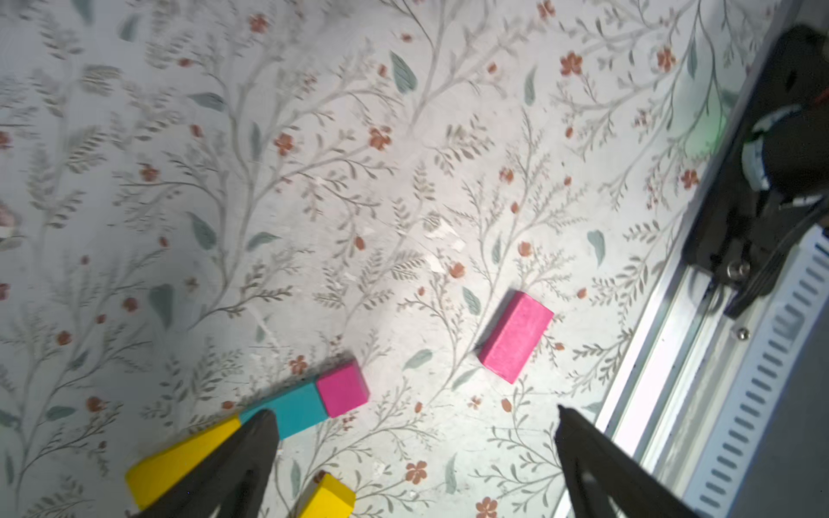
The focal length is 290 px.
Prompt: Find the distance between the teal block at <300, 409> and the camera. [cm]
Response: 21.7 centimetres

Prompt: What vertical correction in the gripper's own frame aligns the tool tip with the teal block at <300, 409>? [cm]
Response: Down 10.4 centimetres

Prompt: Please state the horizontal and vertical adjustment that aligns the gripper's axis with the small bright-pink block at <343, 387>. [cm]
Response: Left 5.3 centimetres and down 9.0 centimetres

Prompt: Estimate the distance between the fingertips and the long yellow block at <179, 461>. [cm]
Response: 23.5 centimetres

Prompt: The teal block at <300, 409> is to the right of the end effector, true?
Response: No

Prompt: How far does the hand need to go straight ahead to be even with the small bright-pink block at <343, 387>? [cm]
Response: 9.0 centimetres

